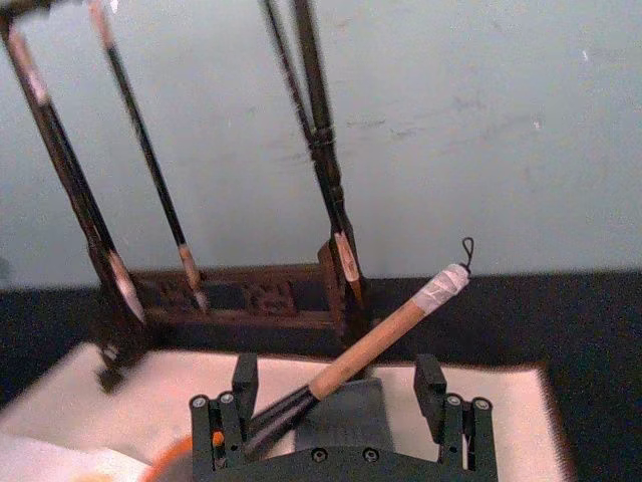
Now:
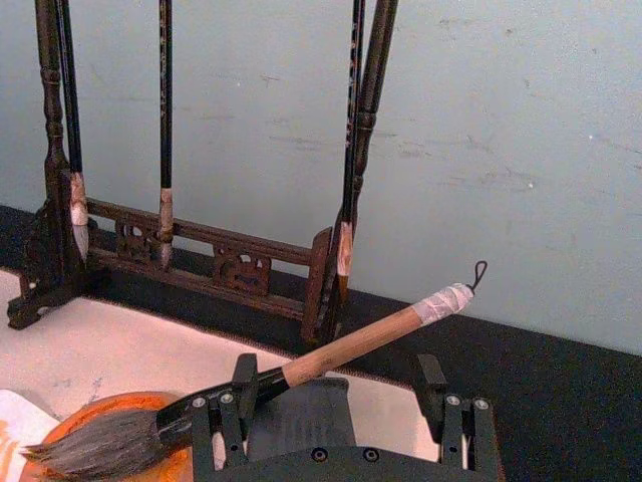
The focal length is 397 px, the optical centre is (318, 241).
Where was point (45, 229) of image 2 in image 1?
[107, 304]
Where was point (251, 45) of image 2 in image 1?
[227, 85]
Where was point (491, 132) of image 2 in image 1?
[476, 86]
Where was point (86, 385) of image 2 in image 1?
[167, 429]
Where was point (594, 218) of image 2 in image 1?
[618, 137]
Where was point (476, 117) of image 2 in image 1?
[457, 77]
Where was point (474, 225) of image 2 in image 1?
[491, 182]
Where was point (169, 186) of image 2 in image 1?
[183, 242]
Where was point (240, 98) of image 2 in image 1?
[234, 135]
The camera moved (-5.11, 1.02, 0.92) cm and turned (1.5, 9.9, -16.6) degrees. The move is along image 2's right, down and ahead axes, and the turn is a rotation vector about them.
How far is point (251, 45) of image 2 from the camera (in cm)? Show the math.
Match in image 1: (227, 85)
Lens distortion: small
Without the rotation = (227, 85) rotated by (-1.5, -9.9, 16.6) degrees = (204, 60)
Shift in x = 204 − 251 = -47 px
Pixels from centre = 204 − 318 = -114 px
Depth = (focal length × move right − pixels from centre × move ahead) ÷ shift = (397 × (-5.11) − (-114) × 0.92) ÷ (-47) = (-2028.67 − (-104.88)) ÷ (-47) = -1923.79 ÷ (-47) = 40.9 cm
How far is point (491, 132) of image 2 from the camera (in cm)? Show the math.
Match in image 1: (476, 86)
Lens distortion: small
Without the rotation = (476, 86) rotated by (-1.5, -9.9, 16.6) degrees = (434, 145)
Shift in x = 434 − 491 = -57 px
Pixels from centre = 434 − 318 = 116 px
Depth = (focal length × move right − pixels from centre × move ahead) ÷ shift = (397 × (-5.11) − 116 × 0.92) ÷ (-57) = (-2028.67 − 106.72) ÷ (-57) = -2135.39 ÷ (-57) = 37.5 cm
